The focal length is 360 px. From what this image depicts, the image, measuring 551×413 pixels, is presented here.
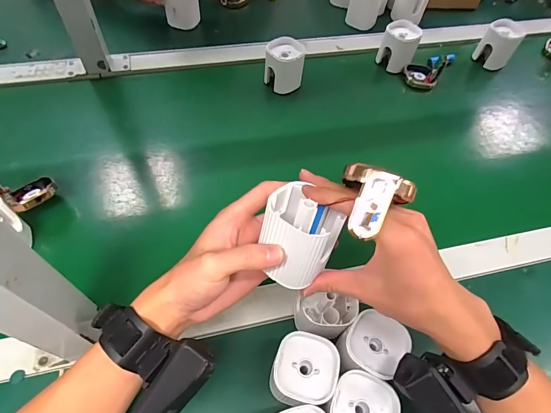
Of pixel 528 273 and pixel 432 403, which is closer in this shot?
pixel 432 403

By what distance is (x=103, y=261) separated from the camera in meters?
0.42

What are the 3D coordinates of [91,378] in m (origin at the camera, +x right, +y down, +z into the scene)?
(-0.139, 0.130, 0.271)

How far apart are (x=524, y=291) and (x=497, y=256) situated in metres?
0.05

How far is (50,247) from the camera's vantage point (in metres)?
0.43

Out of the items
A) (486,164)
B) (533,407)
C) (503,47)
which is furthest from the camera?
(486,164)

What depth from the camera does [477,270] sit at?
1.424 ft

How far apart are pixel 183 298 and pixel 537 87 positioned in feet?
2.70

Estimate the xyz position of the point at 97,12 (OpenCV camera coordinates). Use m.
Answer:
(-0.342, -0.374, 0.692)

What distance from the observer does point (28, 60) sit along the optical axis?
0.60 metres

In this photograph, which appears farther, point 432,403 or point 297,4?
point 297,4

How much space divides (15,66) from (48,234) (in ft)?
1.07

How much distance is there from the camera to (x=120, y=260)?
0.43 meters

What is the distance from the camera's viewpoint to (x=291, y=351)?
32.4cm

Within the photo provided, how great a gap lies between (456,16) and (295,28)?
0.37 m

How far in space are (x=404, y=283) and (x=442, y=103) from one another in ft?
2.04

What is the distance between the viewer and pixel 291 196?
0.943 feet

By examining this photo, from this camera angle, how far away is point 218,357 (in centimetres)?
38.0

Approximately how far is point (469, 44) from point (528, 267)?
1.508 ft

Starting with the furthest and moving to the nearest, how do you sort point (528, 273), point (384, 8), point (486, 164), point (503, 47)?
point (486, 164) → point (384, 8) → point (503, 47) → point (528, 273)

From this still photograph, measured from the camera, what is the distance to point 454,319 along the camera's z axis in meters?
0.26

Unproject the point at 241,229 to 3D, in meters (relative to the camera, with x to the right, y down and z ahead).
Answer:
(-0.028, 0.019, 0.296)

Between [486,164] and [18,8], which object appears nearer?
[18,8]
